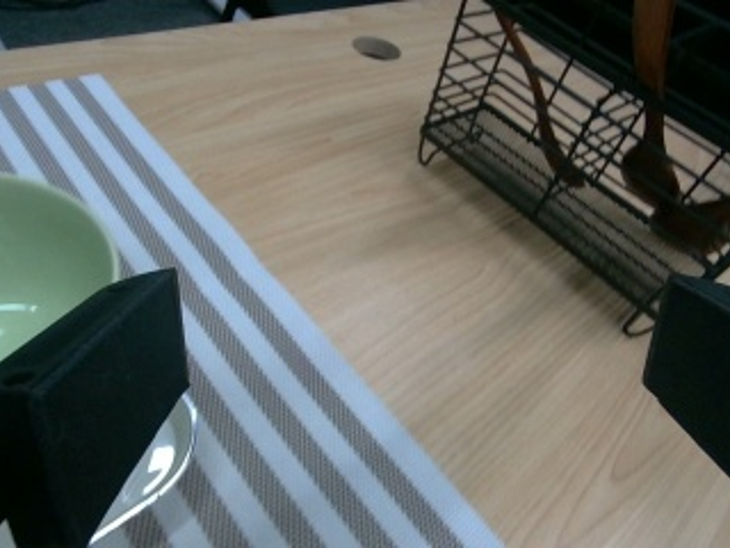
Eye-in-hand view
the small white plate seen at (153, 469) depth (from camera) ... 0.197 m
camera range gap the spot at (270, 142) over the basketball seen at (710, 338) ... Not in frame
